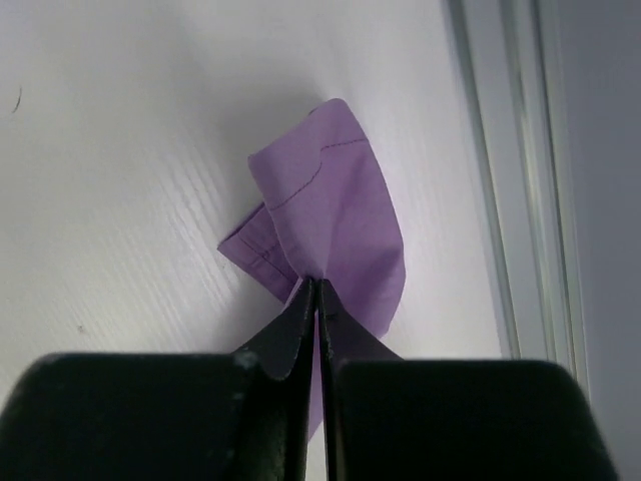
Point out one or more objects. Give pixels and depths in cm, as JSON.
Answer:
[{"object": "trouser leg", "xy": [336, 225], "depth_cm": 19.9}]

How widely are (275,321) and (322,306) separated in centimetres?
1.8

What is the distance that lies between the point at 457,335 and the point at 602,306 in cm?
13.6

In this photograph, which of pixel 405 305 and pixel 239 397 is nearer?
pixel 239 397

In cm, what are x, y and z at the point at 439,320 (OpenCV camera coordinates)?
(7.9, 5.4, 26.4)

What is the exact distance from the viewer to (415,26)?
20.6 centimetres

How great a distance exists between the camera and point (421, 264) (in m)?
0.248

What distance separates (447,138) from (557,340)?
0.201 metres

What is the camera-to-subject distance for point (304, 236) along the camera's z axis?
17.0cm

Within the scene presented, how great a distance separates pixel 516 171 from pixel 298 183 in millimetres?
154

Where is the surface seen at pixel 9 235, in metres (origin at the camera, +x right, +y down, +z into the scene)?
(-0.160, -0.002, 0.199)

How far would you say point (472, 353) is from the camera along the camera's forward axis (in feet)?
0.914

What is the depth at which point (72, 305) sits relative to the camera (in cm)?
21.5

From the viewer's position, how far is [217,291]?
22.8cm

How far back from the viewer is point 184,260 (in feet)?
0.718

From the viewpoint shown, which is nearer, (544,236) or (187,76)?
(187,76)

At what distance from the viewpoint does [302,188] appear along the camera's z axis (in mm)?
175

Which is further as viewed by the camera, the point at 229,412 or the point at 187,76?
the point at 187,76
